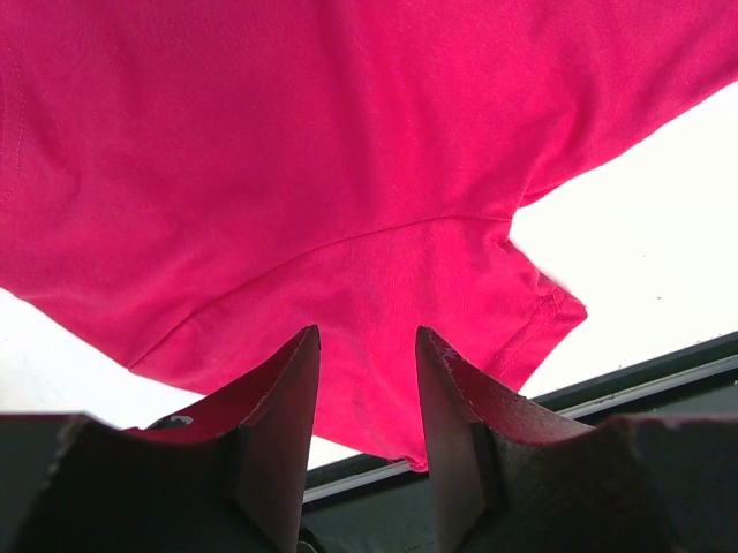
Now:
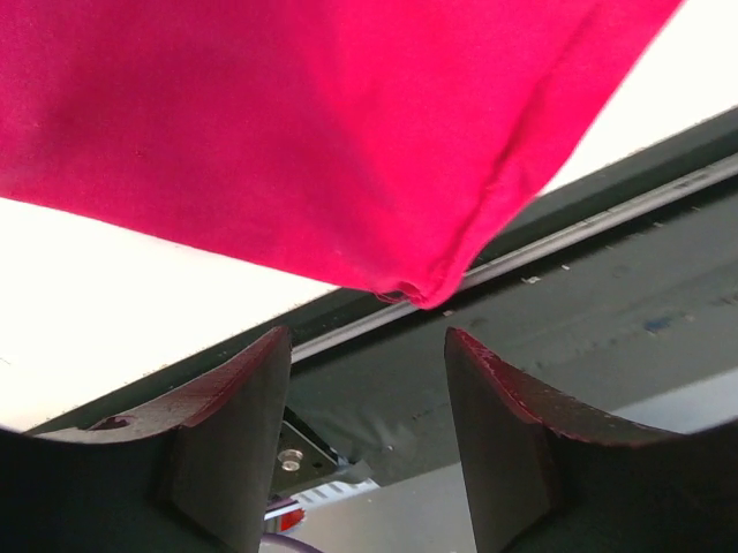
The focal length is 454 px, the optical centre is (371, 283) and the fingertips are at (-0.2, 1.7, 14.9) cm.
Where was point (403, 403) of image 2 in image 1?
[398, 538]
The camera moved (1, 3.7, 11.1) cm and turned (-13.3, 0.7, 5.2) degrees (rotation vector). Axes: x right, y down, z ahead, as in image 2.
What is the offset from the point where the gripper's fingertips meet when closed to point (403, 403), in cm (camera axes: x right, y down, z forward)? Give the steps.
Same point in image 1: (398, 538)
Lens distortion: small
Corrected for the turn = (398, 538) rotated by (13.3, -0.7, -5.2) degrees = (407, 411)
Parallax in y = 411 - 403 = 8 px, too small to triangulate
Estimated depth: about 24.5 cm
Right of the camera = (x - centre x) * depth / focal length = (403 - 371) * 24.5 / 454 = 1.7 cm
Down from the camera = (y - centre y) * depth / focal length = (403 - 283) * 24.5 / 454 = 6.5 cm
Offset = (right, down, depth) - fingertips = (1.7, 6.5, 24.5) - (-0.2, 1.7, 14.9) = (1.9, 4.8, 9.6) cm
Between the fingers? no
